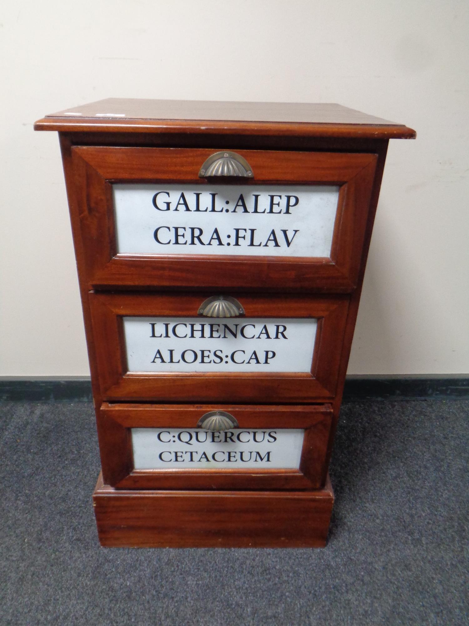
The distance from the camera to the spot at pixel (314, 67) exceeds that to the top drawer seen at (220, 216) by 0.37 meters.
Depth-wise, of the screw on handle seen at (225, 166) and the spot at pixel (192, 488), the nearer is the screw on handle seen at (225, 166).
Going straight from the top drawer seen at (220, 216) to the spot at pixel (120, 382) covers 0.33 meters.
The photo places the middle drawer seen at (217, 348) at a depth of 1.00 meters.
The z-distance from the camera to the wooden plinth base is 1.15 meters.
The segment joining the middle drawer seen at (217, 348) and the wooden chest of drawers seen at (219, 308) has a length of 0.10 meters.
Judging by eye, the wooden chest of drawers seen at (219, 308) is 0.93 meters from the camera.
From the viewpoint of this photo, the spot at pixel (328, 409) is 1.04 meters away.
